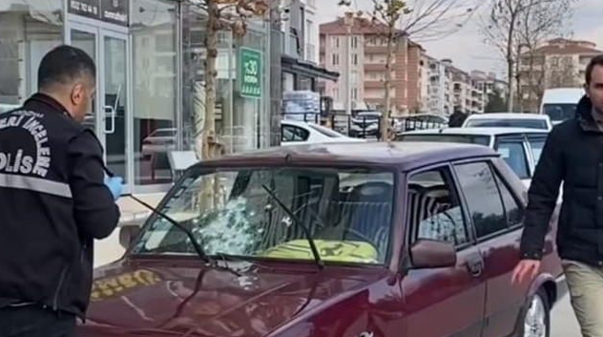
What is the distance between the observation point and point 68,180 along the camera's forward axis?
393cm

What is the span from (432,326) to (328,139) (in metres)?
17.2

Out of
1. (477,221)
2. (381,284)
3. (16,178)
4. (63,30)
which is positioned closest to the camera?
(16,178)

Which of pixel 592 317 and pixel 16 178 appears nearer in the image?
pixel 16 178

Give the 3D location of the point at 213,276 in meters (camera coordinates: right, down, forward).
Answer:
(-0.44, 0.53, 5.41)

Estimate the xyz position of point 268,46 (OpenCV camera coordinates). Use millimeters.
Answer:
(-672, -2491, 22509)

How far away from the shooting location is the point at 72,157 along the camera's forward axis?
393 centimetres

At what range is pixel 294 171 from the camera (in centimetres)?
607

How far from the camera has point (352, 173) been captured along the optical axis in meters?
5.97

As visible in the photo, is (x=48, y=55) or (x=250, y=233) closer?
(x=48, y=55)

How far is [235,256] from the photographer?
5736 millimetres

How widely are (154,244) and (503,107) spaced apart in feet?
198

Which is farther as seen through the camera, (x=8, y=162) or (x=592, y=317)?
(x=592, y=317)

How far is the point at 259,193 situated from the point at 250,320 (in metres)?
1.40

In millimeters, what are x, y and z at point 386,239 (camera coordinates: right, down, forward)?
(442, 365, 5648)

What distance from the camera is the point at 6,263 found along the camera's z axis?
3873mm

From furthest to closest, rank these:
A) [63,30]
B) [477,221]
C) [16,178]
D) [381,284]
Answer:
[63,30], [477,221], [381,284], [16,178]

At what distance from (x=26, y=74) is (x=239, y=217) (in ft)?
28.5

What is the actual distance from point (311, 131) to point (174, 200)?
56.3ft

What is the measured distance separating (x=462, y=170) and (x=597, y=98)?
134cm

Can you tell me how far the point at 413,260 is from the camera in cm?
537

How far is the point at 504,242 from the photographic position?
6784mm

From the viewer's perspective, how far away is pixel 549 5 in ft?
119
